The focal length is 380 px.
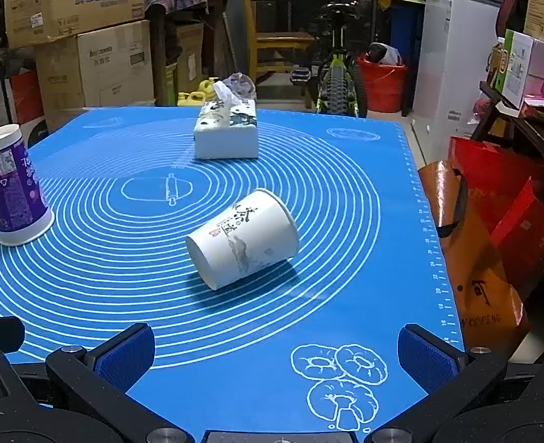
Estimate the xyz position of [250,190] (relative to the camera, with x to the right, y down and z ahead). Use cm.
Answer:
(-2.6, -3.7, 45.0)

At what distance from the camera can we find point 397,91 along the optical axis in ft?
6.71

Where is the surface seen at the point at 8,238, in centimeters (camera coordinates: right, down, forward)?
(-29.0, 1.5, 34.8)

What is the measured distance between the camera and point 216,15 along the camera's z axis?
1.78 meters

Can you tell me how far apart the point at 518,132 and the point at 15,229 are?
4.256 ft

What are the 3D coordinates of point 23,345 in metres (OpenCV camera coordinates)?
(-0.201, 0.096, 0.247)

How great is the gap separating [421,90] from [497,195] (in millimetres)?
1031

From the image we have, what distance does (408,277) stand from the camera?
0.32 meters

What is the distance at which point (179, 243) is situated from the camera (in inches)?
14.27

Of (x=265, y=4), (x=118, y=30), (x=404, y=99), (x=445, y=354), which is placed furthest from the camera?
(x=265, y=4)

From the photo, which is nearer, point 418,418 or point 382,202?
point 418,418

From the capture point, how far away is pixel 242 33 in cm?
207.8

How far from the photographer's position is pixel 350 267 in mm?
332

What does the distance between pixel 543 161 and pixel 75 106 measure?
1380 millimetres

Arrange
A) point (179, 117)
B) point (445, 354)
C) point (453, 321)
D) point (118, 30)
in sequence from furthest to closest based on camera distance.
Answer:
point (118, 30)
point (179, 117)
point (453, 321)
point (445, 354)

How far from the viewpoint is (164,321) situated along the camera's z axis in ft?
0.91

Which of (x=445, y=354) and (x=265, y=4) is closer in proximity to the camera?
(x=445, y=354)

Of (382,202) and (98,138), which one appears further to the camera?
(98,138)

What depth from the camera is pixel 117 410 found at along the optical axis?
6.2 cm

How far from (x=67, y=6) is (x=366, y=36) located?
212.0cm

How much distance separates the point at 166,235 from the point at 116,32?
1057 millimetres

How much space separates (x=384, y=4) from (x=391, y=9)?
9.2cm

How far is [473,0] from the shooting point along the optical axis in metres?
1.09
